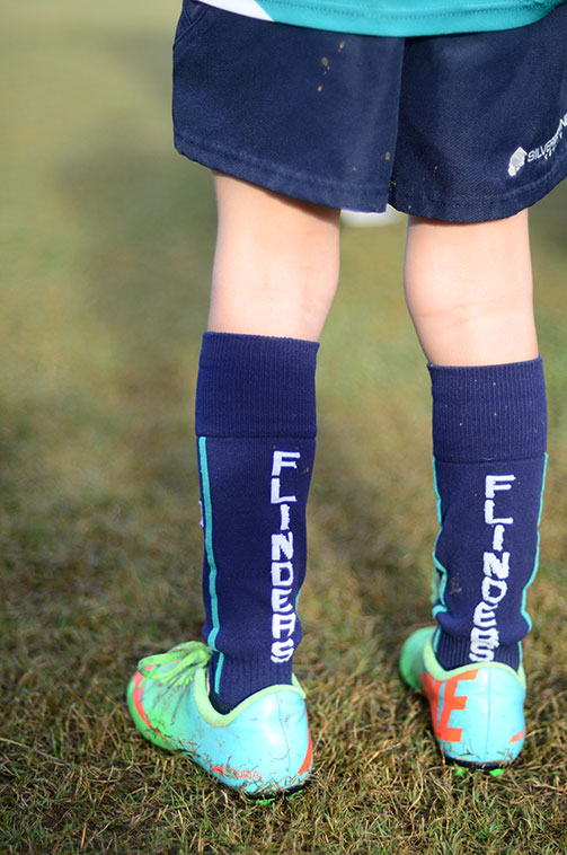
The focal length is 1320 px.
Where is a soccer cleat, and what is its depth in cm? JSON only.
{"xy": [218, 737], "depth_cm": 96.8}
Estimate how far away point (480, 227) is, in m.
0.921
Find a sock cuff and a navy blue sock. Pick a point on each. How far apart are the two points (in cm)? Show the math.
Sock cuff: at (256, 387), depth ~ 92.8 cm
Navy blue sock: at (254, 505), depth ~ 93.2 cm
Gap across the image ~ 8.3 cm
Depth gap = 93.2 - 92.8 = 0.4 cm
Straight-line distance = sqrt(gap across the image**2 + depth gap**2) = sqrt(8.3**2 + 0.4**2) = 8.3 cm
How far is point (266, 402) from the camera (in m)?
0.929
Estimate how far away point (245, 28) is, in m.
0.855
